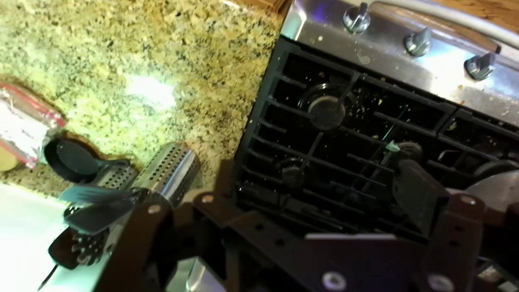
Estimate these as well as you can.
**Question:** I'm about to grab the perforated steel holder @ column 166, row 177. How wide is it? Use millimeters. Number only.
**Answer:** 112

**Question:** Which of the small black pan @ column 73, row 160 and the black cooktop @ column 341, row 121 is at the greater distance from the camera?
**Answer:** small black pan

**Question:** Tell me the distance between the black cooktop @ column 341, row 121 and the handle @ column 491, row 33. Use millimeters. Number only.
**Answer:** 316

